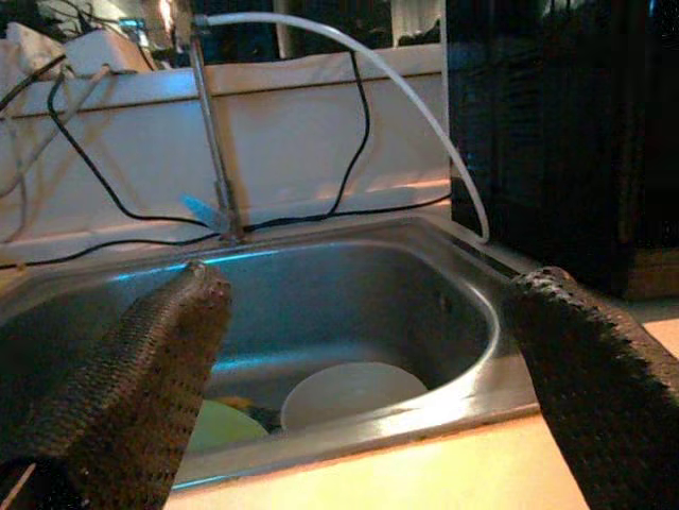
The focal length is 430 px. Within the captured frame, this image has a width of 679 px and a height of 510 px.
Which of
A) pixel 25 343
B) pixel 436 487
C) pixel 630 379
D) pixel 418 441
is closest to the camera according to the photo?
pixel 630 379

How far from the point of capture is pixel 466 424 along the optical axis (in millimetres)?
221

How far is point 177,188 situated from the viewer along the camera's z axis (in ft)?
1.97

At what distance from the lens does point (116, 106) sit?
54.8cm

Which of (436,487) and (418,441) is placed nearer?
(436,487)

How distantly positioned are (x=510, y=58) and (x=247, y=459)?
0.39 m

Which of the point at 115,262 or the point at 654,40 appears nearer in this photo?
the point at 654,40

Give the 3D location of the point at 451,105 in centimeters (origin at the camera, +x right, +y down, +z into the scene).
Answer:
(13.0, -17.3, 51.1)

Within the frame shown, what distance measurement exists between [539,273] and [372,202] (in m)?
0.58

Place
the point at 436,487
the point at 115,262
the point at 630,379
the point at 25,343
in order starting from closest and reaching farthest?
the point at 630,379 < the point at 436,487 < the point at 25,343 < the point at 115,262

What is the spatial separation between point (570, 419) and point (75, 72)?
2.021 ft

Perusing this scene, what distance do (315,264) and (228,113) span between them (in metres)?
0.24

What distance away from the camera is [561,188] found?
1.166ft

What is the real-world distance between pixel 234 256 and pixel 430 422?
0.39m

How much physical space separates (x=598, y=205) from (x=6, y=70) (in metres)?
0.67

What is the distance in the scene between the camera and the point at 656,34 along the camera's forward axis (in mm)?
256

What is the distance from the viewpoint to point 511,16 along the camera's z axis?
0.38 meters

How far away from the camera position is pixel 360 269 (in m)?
0.56

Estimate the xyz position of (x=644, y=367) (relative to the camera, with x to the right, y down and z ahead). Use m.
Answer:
(0.044, 0.017, 0.063)

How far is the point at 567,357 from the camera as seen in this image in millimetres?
78

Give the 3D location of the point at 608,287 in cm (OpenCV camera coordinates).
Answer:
(20.3, 2.8, 32.6)

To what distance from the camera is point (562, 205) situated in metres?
0.36

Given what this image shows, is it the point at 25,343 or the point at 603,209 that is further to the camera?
the point at 25,343
